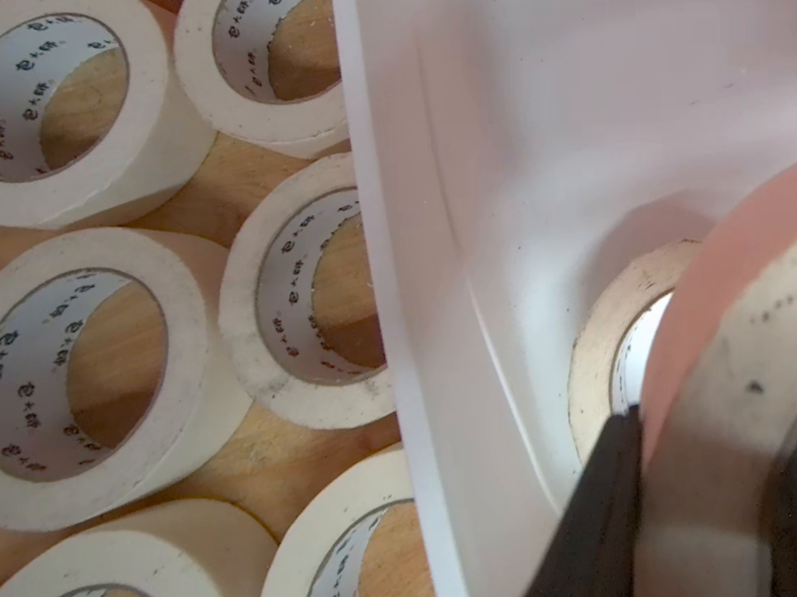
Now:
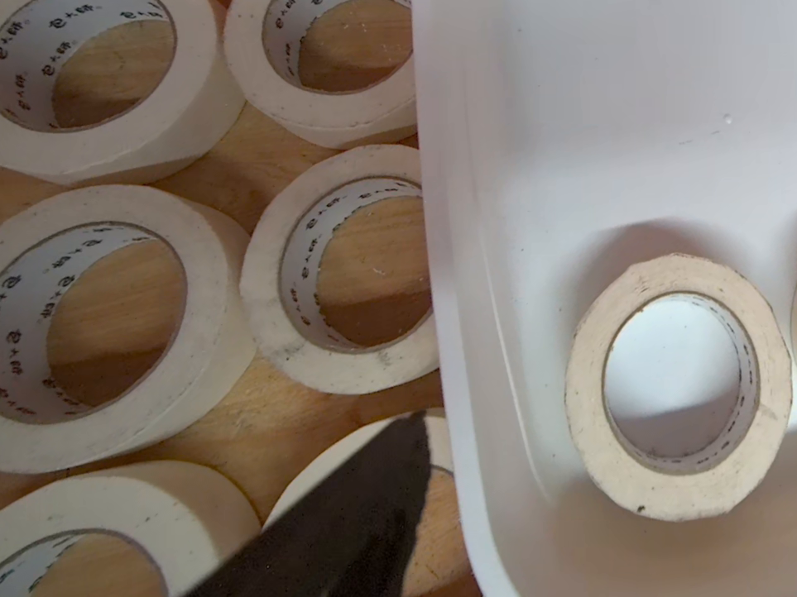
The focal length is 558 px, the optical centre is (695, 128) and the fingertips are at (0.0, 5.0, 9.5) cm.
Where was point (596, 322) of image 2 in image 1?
[598, 327]
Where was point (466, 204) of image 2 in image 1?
[427, 214]
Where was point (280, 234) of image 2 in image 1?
[252, 263]
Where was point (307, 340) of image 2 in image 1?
[291, 374]
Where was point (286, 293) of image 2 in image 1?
[268, 325]
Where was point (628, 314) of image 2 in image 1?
[634, 315]
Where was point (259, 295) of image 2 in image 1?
[238, 331]
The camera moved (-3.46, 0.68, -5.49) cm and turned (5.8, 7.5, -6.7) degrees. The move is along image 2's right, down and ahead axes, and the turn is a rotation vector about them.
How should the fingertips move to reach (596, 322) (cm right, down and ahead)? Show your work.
Match in image 1: (598, 327)
Lens distortion: small
Without the rotation = (598, 327) rotated by (-5.8, -7.5, 6.7) degrees = (486, 383)
Parallax in x = 486 − 596 = -110 px
Pixels from centre = 486 − 695 = -209 px
Depth = (focal length × move right − pixels from centre × move ahead) ÷ parallax = (558 × (-3.46) − (-209) × (-5.49)) ÷ (-110) = (-1930.68 − 1147.41) ÷ (-110) = -3078.09 ÷ (-110) = 28.0 cm
Right of the camera ≈ -5.0 cm
Down from the camera ≈ 9.1 cm
From the fingertips = (right, down, depth) − fingertips = (-5.0, 9.1, 28.0) − (0.0, 5.0, 9.5) = (-5.0, 4.1, 18.5) cm
Would the fingertips close on that exact spot? no
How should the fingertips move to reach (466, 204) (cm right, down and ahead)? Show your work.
Match in image 1: (427, 214)
Lens distortion: small
Without the rotation = (427, 214) rotated by (-5.8, -7.5, 6.7) degrees = (311, 242)
Parallax in x = 311 − 466 = -155 px
Pixels from centre = 311 − 695 = -384 px
Depth = (focal length × move right − pixels from centre × move ahead) ÷ parallax = (558 × (-3.46) − (-384) × (-5.49)) ÷ (-155) = (-1930.68 − 2108.16) ÷ (-155) = -4038.84 ÷ (-155) = 26.1 cm
Right of the camera ≈ -10.8 cm
Down from the camera ≈ 3.3 cm
From the fingertips = (right, down, depth) − fingertips = (-10.8, 3.3, 26.1) − (0.0, 5.0, 9.5) = (-10.8, -1.7, 16.6) cm
Would the fingertips close on that exact spot? no
